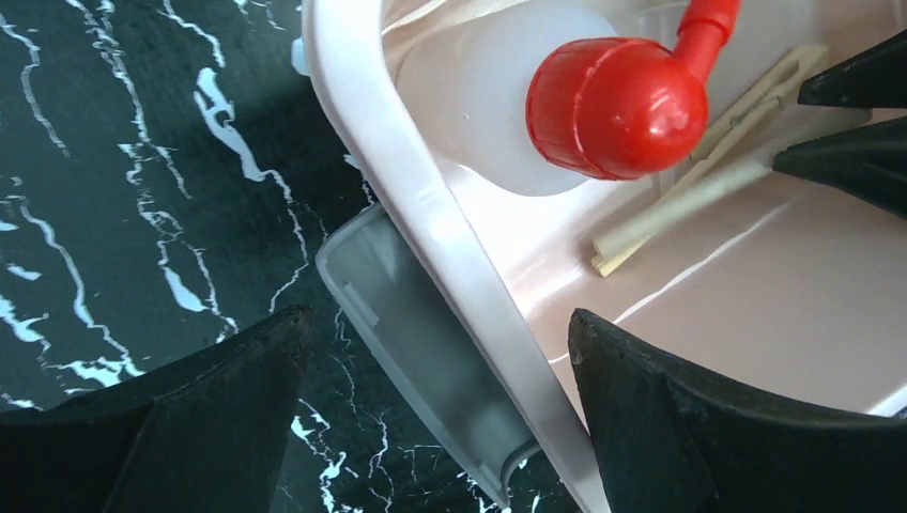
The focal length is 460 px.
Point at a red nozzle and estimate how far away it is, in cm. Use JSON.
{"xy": [615, 100], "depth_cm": 10.4}
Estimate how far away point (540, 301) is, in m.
0.272
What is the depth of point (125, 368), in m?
0.230
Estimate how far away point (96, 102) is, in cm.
19.2
